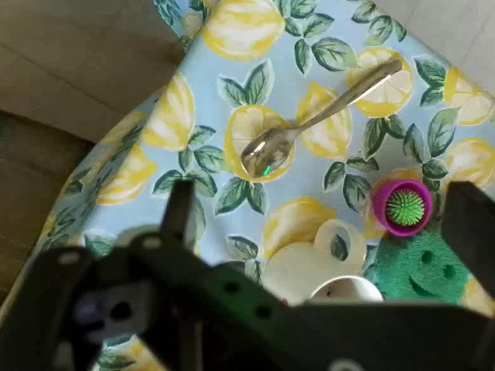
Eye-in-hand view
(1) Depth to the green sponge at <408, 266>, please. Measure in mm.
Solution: approximately 481mm
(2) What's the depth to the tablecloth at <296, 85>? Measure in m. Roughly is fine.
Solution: approximately 0.47m
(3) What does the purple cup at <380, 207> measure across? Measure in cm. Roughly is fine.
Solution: approximately 6cm
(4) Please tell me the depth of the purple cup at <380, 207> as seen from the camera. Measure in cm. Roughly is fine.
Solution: approximately 48cm
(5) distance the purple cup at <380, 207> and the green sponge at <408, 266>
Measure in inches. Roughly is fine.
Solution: approximately 3in
